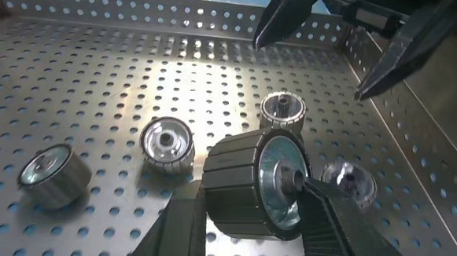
> The metal roller @ column 56, row 176 less wide than 4.4 cm? (yes/no)
yes
